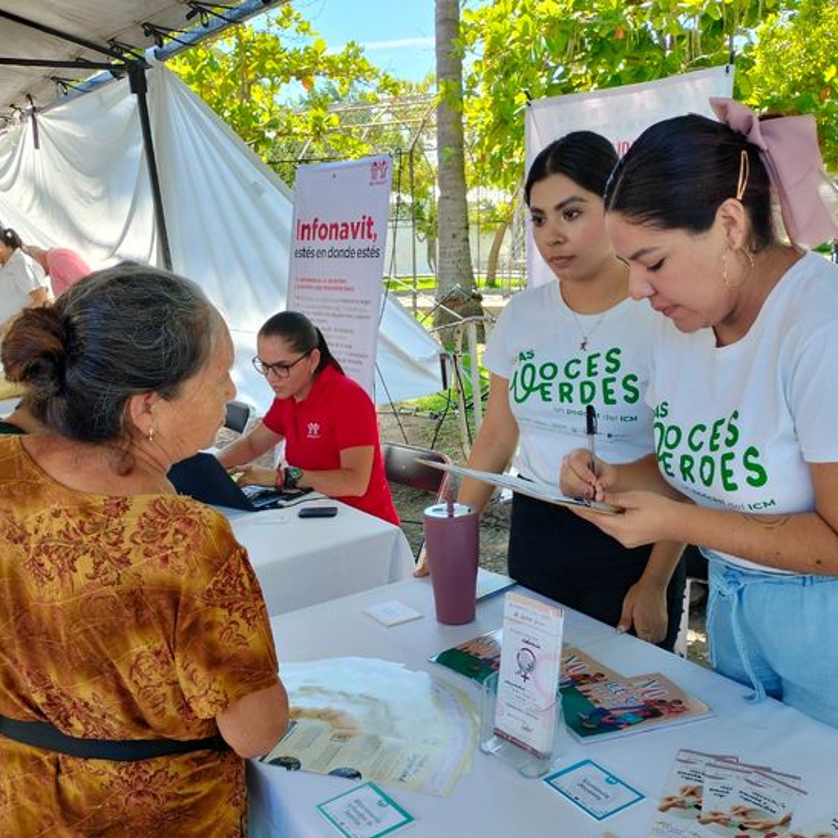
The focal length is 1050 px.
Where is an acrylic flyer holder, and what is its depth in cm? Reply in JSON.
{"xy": [524, 690], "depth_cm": 109.5}
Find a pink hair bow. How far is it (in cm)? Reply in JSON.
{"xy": [788, 167], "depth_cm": 116.3}
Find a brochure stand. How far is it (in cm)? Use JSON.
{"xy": [507, 745], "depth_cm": 112.7}
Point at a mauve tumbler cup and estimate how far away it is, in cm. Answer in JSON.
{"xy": [452, 561], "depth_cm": 138.9}
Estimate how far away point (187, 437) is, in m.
1.147
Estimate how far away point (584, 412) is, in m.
1.666
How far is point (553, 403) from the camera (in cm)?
168.6
